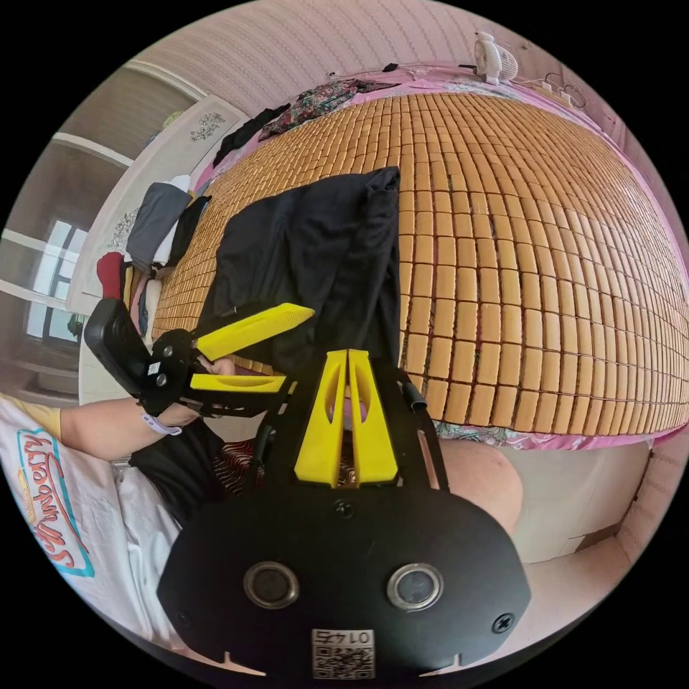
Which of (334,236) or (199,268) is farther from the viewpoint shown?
(199,268)

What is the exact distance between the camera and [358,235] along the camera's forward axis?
0.790 feet

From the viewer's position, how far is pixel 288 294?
283 mm

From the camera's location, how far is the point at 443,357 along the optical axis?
7.52 inches

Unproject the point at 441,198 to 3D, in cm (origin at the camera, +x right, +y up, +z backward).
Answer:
(13.0, 20.4, -20.8)

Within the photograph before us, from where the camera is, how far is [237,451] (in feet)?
1.370

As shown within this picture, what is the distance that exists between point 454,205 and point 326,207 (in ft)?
0.629

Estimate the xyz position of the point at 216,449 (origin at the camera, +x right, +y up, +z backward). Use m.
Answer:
(-0.312, -0.240, -0.393)

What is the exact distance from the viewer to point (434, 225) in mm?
210

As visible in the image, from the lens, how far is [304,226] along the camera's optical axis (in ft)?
0.955

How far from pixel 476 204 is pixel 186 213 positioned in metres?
0.942

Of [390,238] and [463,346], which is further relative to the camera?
[390,238]

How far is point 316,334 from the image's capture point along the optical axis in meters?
0.250

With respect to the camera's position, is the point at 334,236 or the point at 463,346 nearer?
the point at 463,346

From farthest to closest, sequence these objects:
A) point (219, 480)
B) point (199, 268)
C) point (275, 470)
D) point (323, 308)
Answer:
point (199, 268) > point (219, 480) > point (323, 308) > point (275, 470)

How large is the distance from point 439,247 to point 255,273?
0.291m

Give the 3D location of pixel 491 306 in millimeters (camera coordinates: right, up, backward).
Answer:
(151, 45, -174)

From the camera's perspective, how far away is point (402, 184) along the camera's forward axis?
234 millimetres

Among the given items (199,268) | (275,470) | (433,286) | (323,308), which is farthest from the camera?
(199,268)

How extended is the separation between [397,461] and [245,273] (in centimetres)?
37.5

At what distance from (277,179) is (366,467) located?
0.620 meters

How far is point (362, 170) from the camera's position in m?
0.282

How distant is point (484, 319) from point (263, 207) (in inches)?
16.53
